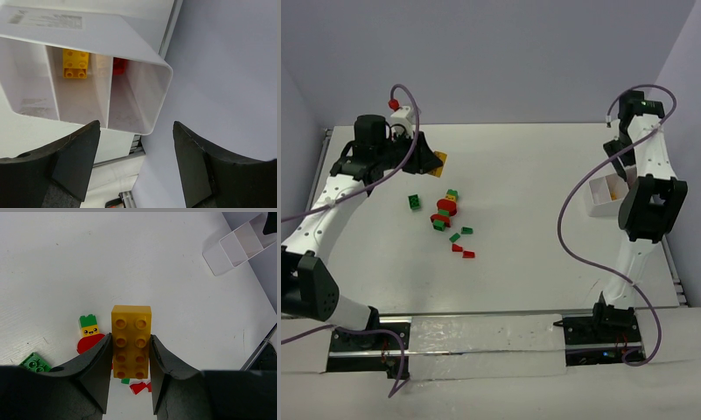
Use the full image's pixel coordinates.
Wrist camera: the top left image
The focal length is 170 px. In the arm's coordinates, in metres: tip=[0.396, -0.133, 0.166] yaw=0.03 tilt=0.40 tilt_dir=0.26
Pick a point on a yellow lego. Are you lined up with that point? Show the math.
Yellow lego: at (76, 64)
Spot straight below the gripper: (100, 47)
Gap right in the picture ≈ -0.039 m
Gap up in the picture ≈ -0.005 m
Picture right, in the arm's axes = (cos(yaw), sin(yaw)) = (cos(0.03), sin(0.03)) = (1.000, 0.030)
Picture up, in the arm's axes = (-sin(yaw), cos(yaw)) = (-0.030, 1.000)
Move = gap right × picture right + gap up × picture up = -0.039 × (1.000, 0.030) + (-0.005) × (-0.030, 1.000) = (-0.039, -0.006) m
New position = tip + move = (0.396, -0.133) + (-0.039, -0.006) = (0.357, -0.139) m
Length of the move = √((-0.039)² + (-0.006)²) = 0.039 m
Lined up (within 0.02 m)? 0.039 ≥ 0.02, so no
